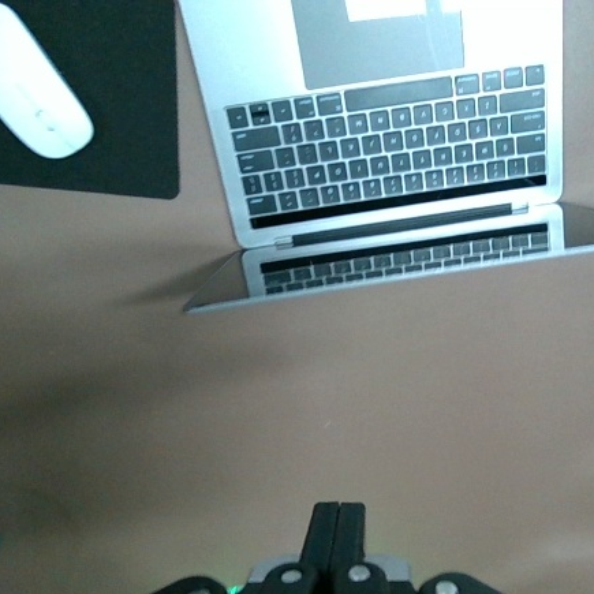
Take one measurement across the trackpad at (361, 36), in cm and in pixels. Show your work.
Real size ≈ 13.2 cm
Edges: (300, 45), (461, 23)
Apparent size = √((461 − 300)² + (45 − 23)²) = 162 px
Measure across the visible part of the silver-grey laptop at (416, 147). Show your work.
Real size ≈ 30.4 cm
Edges: (215, 147), (561, 147)
Apparent size = 561 − 215 = 346 px
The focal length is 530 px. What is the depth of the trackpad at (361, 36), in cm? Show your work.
Depth = focal length × real size ÷ apparent size = 530 × 13.2 ÷ 162 = 43.2 cm
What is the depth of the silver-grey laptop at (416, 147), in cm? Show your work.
Depth = focal length × real size ÷ apparent size = 530 × 30.4 ÷ 346 = 46.6 cm
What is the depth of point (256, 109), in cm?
43.8
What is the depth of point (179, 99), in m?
0.435
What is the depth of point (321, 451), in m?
0.578
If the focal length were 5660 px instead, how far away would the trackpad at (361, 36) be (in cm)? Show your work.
Depth = focal length × real size ÷ apparent size = 5660 × 13.2 ÷ 162 = 461.2 cm
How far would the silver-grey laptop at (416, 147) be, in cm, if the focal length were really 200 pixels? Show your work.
Depth = focal length × real size ÷ apparent size = 200 × 30.4 ÷ 346 = 17.6 cm
